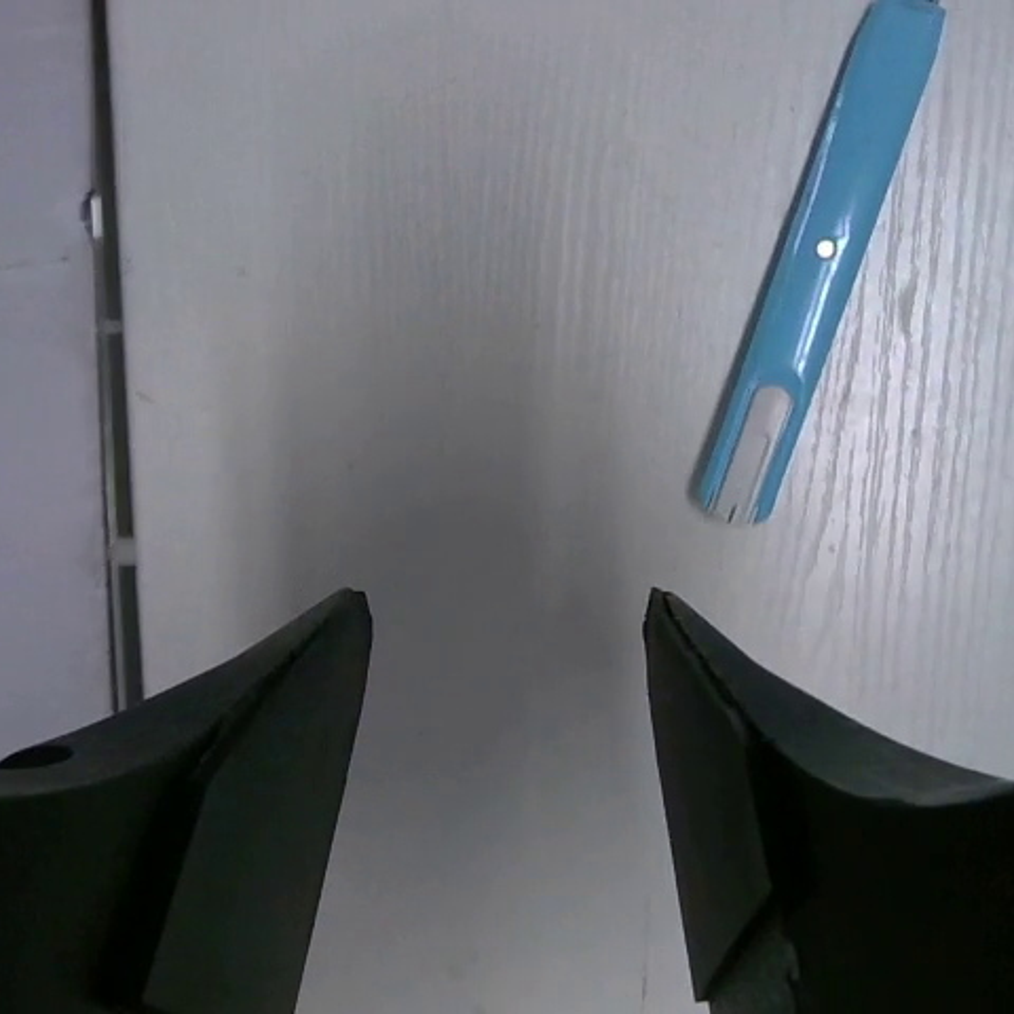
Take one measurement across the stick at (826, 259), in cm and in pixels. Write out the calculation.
True size ≈ 2.0 cm
Endpoints: (778, 242), (859, 271)
Apparent size = √((859 − 778)² + (271 − 242)²) = 86 px
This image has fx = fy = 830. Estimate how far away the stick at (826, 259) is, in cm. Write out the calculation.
Depth = focal length × true size / apparent size = 830 × 2.0 / 86 = 19.3 cm
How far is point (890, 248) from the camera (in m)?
0.19
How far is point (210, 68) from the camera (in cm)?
21.3
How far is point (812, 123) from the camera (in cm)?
19.2
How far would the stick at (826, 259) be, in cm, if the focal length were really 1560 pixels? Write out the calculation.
Depth = focal length × true size / apparent size = 1560 × 2.0 / 86 = 36.3 cm
